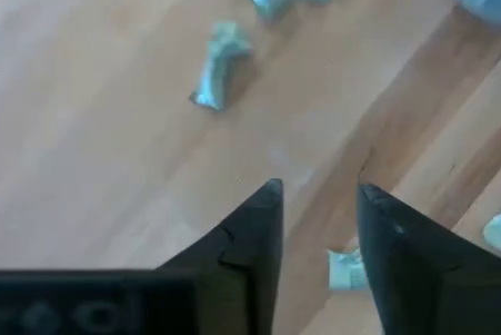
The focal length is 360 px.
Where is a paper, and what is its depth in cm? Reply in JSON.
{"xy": [347, 269], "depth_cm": 21.8}
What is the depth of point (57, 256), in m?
0.214
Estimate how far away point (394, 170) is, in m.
0.223
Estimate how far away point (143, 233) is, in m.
0.217
